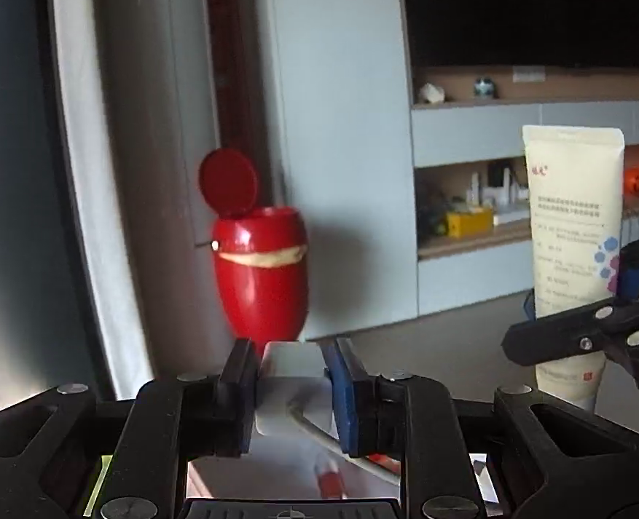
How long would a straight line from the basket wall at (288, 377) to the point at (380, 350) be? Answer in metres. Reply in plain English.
I don't see any basket wall in this image.
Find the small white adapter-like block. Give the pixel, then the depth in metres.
(291, 396), 0.13 metres
